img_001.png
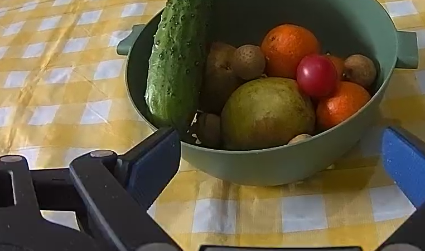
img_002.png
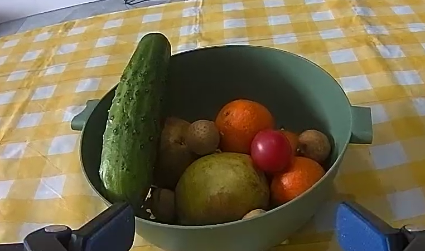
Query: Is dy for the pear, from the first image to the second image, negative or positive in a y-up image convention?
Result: Negative.
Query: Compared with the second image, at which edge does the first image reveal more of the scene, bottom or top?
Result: Bottom.
